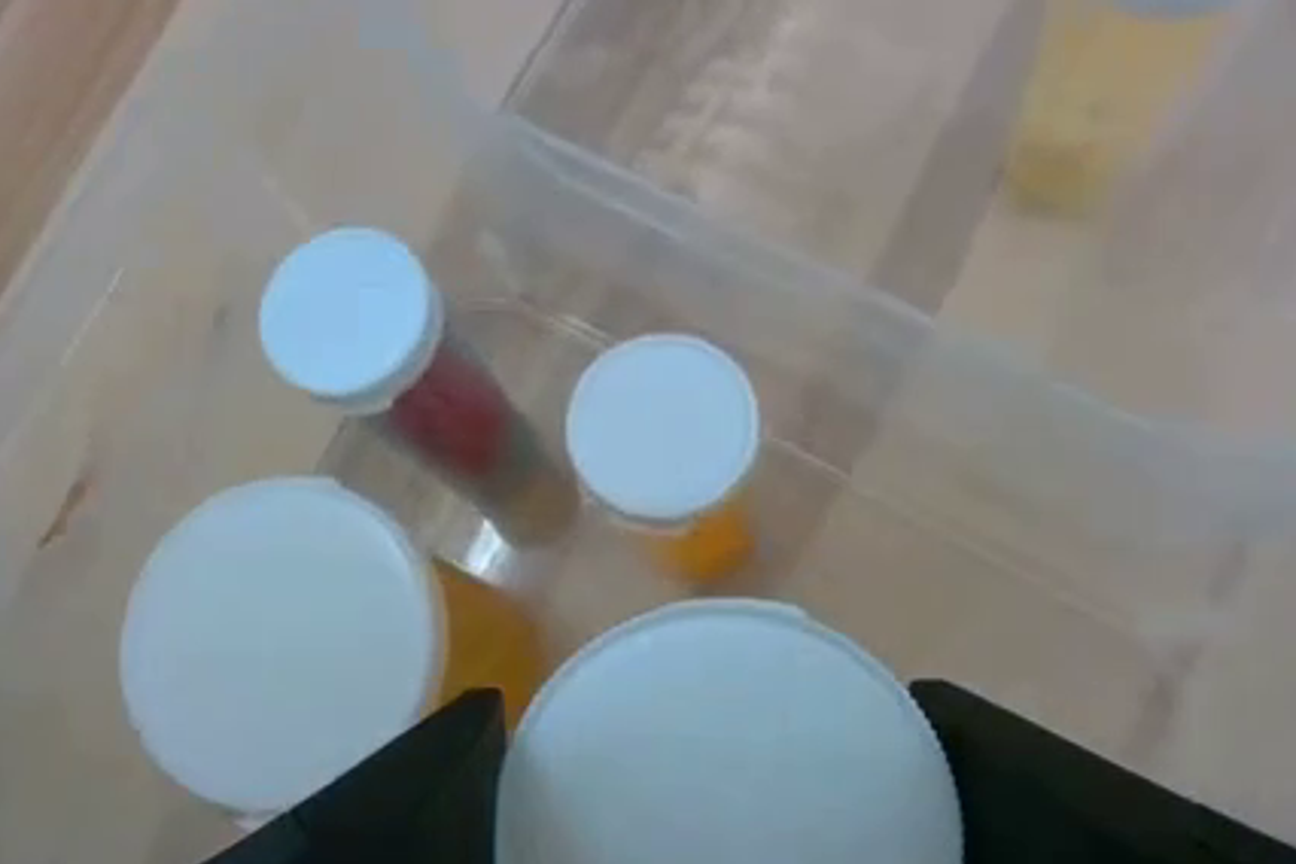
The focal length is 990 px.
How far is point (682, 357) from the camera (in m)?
0.13
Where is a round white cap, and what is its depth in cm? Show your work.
Location: (667, 430)
Opposite edges: (567, 428), (759, 428)
Apparent span = 759 - 567 = 192 px
True span ≈ 2.6 cm
Distance = focal length × true span / apparent span = 990 × 2.6 / 192 = 13.4 cm
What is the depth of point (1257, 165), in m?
0.19
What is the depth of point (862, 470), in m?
0.20
